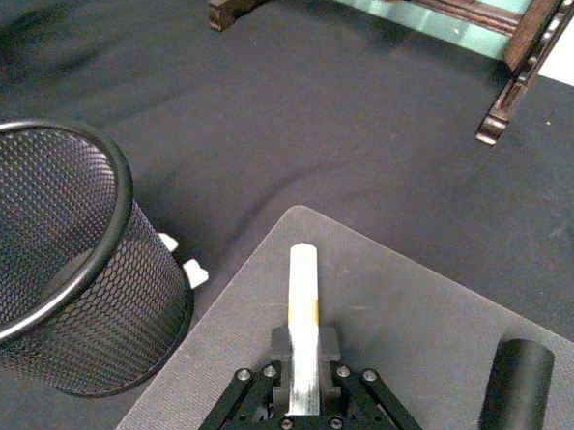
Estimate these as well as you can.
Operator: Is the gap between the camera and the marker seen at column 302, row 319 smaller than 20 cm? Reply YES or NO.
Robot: YES
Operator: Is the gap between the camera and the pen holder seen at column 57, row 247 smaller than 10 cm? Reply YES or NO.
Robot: NO
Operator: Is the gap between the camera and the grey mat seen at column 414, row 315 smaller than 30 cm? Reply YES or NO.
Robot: YES
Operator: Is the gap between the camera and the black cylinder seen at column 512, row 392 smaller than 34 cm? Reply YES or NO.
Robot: YES
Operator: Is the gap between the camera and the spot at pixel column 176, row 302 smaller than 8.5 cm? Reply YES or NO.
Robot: NO
